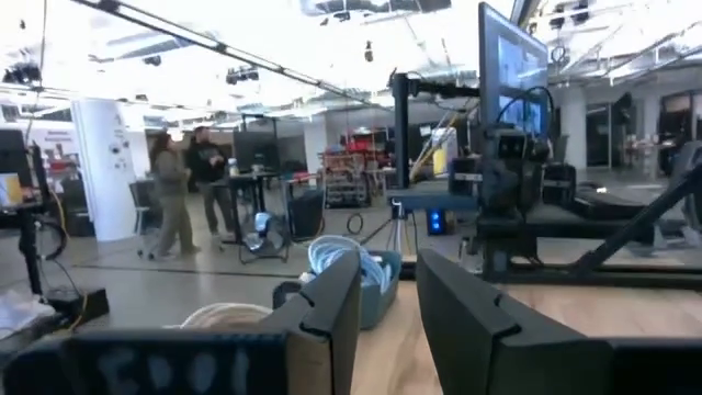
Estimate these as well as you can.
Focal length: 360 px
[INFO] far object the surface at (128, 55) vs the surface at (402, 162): The surface at (128, 55).
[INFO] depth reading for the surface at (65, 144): 502cm.
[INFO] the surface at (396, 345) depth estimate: 52cm.
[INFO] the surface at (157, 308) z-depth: 307cm.
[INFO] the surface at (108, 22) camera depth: 449cm.
